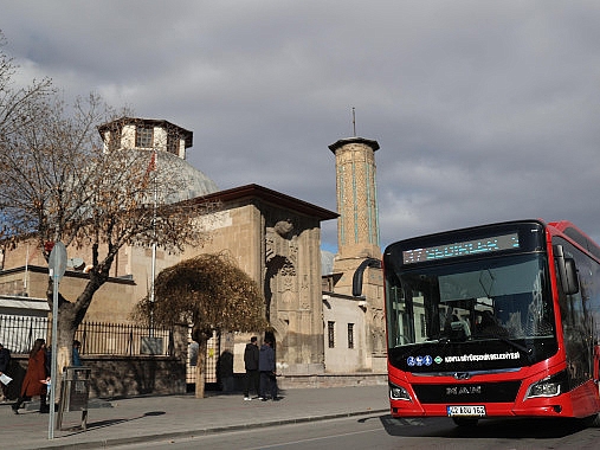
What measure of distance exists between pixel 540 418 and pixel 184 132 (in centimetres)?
4452

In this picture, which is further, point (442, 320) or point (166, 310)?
point (166, 310)

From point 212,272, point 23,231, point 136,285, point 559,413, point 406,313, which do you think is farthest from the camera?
point 136,285

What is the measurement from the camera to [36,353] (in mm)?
13951

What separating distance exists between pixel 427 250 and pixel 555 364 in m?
2.46

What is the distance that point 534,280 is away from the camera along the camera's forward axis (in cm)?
819

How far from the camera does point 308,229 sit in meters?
35.4

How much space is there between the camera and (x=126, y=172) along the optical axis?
1691cm

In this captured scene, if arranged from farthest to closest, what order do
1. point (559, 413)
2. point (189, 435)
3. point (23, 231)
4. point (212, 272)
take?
point (212, 272), point (23, 231), point (189, 435), point (559, 413)

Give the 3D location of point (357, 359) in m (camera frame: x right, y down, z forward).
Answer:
(3.75, 8.67, 39.50)

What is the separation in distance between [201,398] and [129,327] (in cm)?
383

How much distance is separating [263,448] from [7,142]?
10102mm

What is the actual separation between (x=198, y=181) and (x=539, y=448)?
37244 mm

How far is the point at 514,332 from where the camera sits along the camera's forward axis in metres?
8.03

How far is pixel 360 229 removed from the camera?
50.6 metres

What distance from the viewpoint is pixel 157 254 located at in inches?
1282

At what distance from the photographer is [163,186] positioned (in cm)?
1823

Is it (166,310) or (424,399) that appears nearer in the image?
(424,399)

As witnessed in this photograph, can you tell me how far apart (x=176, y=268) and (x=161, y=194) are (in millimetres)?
2976

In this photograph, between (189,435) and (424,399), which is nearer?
(424,399)

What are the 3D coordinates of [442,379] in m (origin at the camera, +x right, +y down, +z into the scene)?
(1.95, 2.12, 8.38)

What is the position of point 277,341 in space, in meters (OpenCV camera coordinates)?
(-1.20, 6.25, 32.92)

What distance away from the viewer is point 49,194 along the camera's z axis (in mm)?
15881
